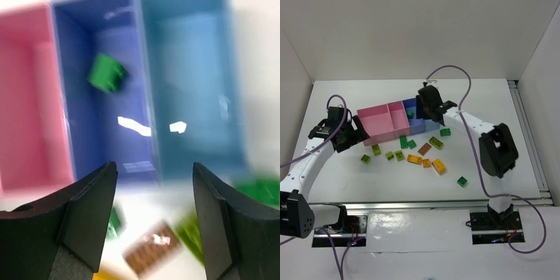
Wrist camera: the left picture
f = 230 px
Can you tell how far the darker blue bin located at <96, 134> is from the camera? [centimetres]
24.9 centimetres
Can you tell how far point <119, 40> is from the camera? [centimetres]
25.4 centimetres
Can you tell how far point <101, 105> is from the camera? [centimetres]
26.1 centimetres
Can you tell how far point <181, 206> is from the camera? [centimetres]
25.3 centimetres
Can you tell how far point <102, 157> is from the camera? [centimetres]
25.7 centimetres
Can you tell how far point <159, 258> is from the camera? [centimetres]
25.2 centimetres
